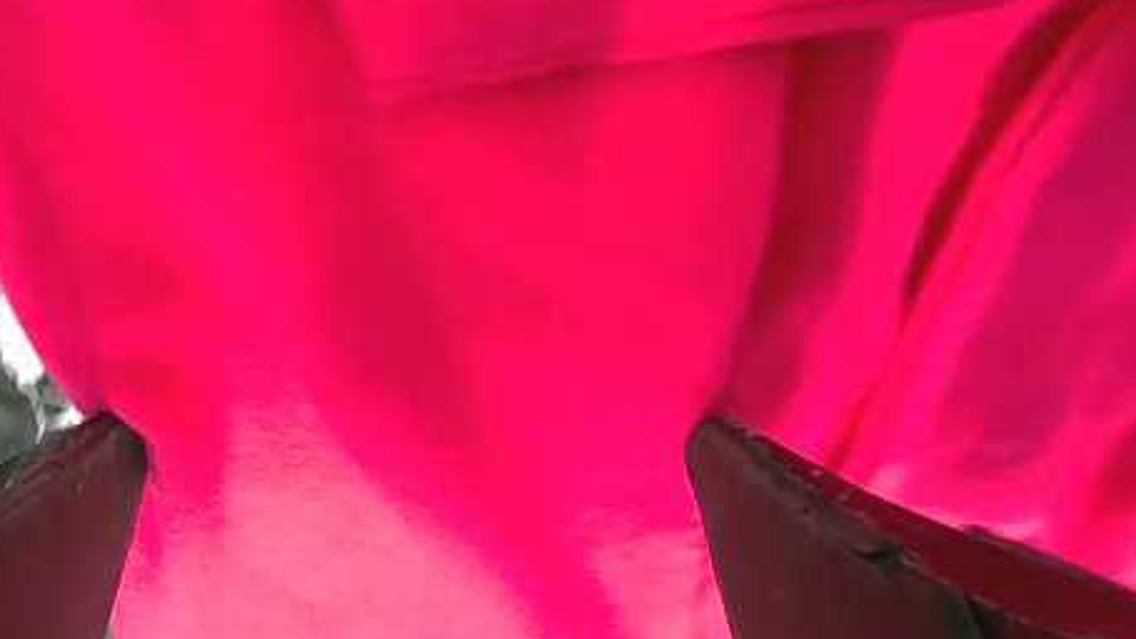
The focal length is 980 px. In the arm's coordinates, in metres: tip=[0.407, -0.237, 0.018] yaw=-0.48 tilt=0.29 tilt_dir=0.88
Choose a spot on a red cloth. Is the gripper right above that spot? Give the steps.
Red cloth: pixel (460, 98)
Spot straight below the gripper: (415, 439)
Gap right in the image ≈ 0.004 m
Gap up in the image ≈ 0.056 m
Image right, in the arm's axes = (cos(yaw), sin(yaw)) = (cos(-0.48), sin(-0.48)) = (0.887, -0.462)
Image up, in the arm's axes = (-sin(yaw), cos(yaw)) = (0.462, 0.887)
Move = gap right × image right + gap up × image up = 0.004 × (0.887, -0.462) + 0.056 × (0.462, 0.887) = (0.029, 0.048) m
New position = tip + move = (0.407, -0.237) + (0.029, 0.048) = (0.436, -0.189) m
Distance to move = √(0.029² + 0.048²) = 0.056 m
Lined up (within 0.02 m)? 0.056 ≥ 0.02, so no
